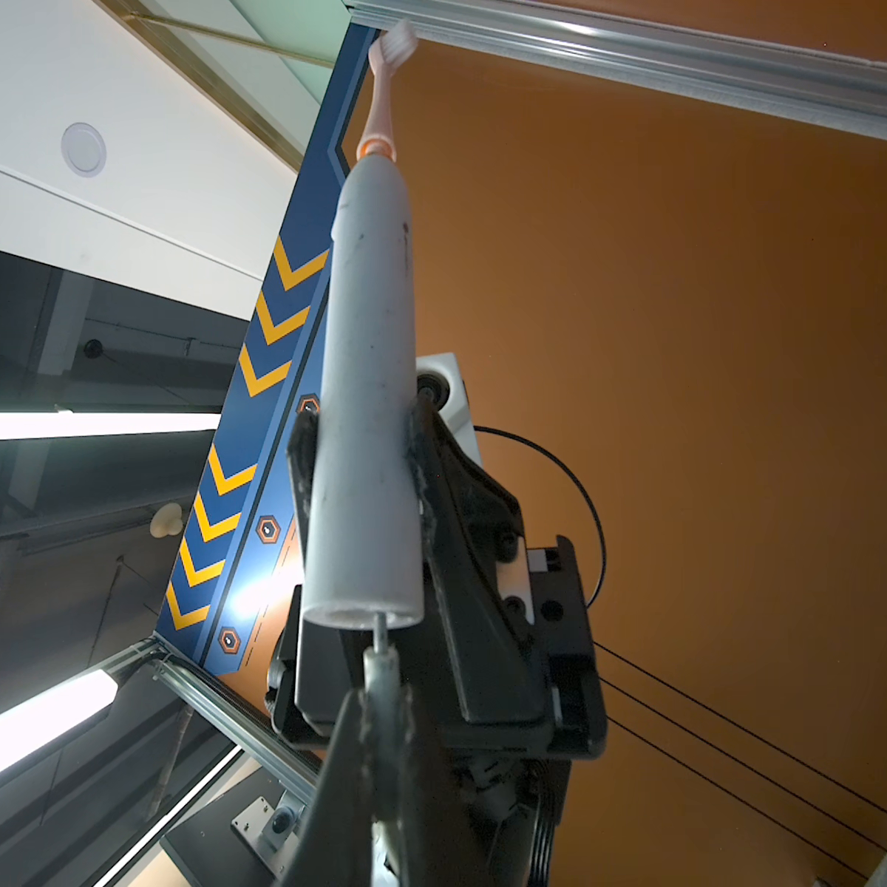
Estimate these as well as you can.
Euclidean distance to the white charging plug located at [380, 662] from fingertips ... 1.0 cm
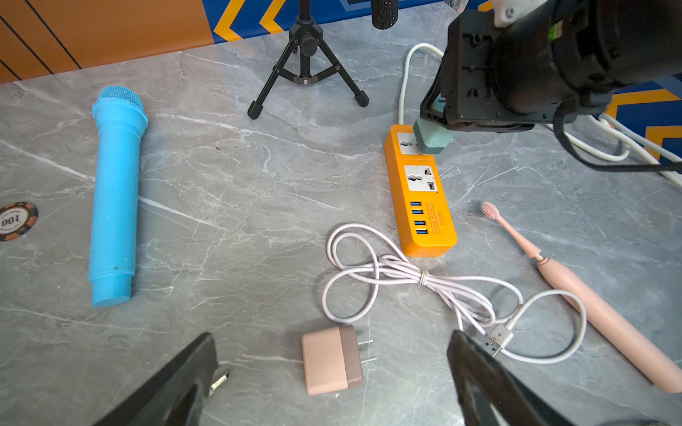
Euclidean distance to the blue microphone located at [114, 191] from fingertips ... 26.0 cm
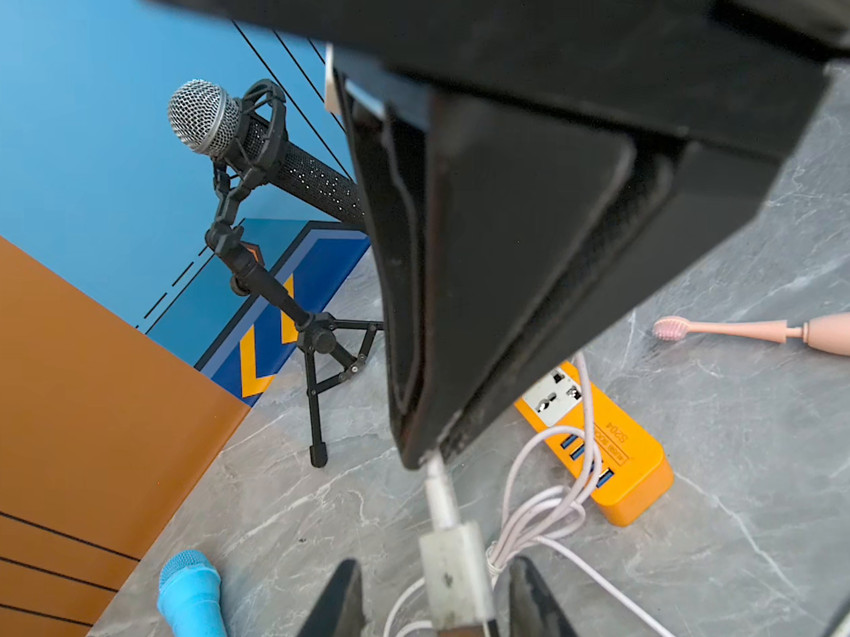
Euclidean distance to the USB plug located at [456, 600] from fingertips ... 0.8 cm
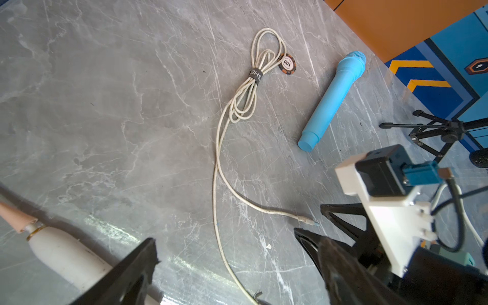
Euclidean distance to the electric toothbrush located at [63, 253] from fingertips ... 17.0 cm
